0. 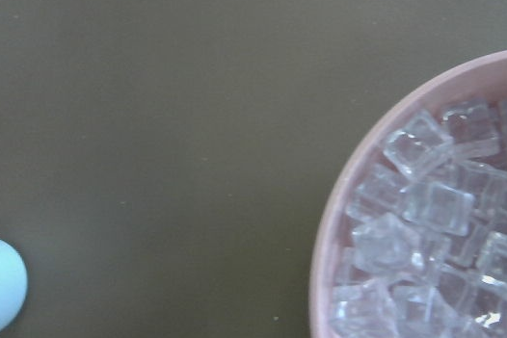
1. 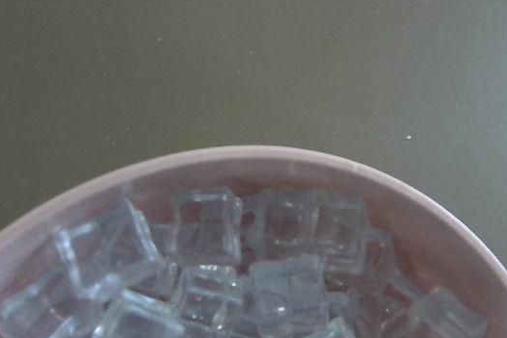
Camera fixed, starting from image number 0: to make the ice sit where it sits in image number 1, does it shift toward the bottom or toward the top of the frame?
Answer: Toward the bottom.
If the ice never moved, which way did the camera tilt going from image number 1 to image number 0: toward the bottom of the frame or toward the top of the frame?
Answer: Toward the bottom of the frame.
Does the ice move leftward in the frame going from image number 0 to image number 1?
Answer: Yes.
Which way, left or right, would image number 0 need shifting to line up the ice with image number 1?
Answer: Left.
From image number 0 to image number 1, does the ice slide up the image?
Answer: No.
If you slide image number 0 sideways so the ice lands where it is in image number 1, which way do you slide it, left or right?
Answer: Left.
